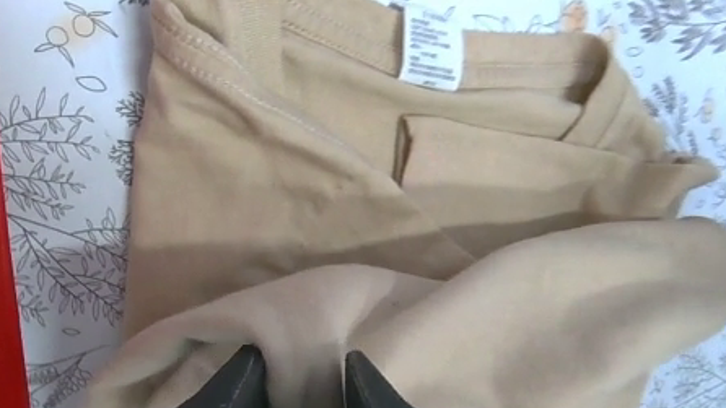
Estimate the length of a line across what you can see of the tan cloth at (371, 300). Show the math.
Physical span: about 21.0 cm
Opposite edges: (132, 232), (645, 378)
Span in the image = sqrt((645 - 132)^2 + (378 - 232)^2) = 533 px
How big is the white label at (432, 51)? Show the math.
Physical span: about 3.1 cm
Opposite edges: (430, 87), (435, 9)
Span in the image = sqrt((435 - 430)^2 + (87 - 9)^2) = 78 px
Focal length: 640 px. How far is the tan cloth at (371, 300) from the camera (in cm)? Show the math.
Depth = focal length * physical span / span in the image = 640 * 21.0 / 533 = 25.2 cm
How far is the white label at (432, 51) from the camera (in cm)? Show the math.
Depth = focal length * physical span / span in the image = 640 * 3.1 / 78 = 25.4 cm
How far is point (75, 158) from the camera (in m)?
0.208
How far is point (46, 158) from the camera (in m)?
0.204
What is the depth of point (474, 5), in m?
0.269
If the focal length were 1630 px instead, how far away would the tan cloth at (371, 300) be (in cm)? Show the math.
Depth = focal length * physical span / span in the image = 1630 * 21.0 / 533 = 64.2 cm
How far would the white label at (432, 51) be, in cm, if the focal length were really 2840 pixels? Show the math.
Depth = focal length * physical span / span in the image = 2840 * 3.1 / 78 = 112.9 cm
